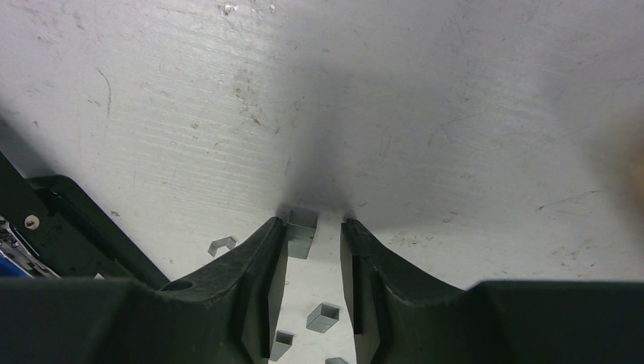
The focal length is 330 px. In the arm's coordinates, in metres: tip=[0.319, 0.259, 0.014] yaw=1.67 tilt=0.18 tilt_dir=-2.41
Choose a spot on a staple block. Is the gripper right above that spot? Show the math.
Staple block: pixel (323, 318)
Where the gripper would land: (312, 221)
Error right in the image ~ 0.006 m
Error up in the image ~ -0.080 m
Image right, in the arm's axes = (cos(yaw), sin(yaw)) = (cos(1.67), sin(1.67)) = (-0.099, 0.995)
Image up, in the arm's axes = (-sin(yaw), cos(yaw)) = (-0.995, -0.099)
Move = error right * image right + error up * image up = 0.006 * (-0.099, 0.995) + (-0.080) * (-0.995, -0.099) = (0.079, 0.014) m
New position = tip + move = (0.319, 0.259) + (0.079, 0.014) = (0.398, 0.273) m
Length of the move = sqrt(0.079**2 + 0.014**2) = 0.080 m
Lined up (within 0.02 m)? 0.080 >= 0.02, so no
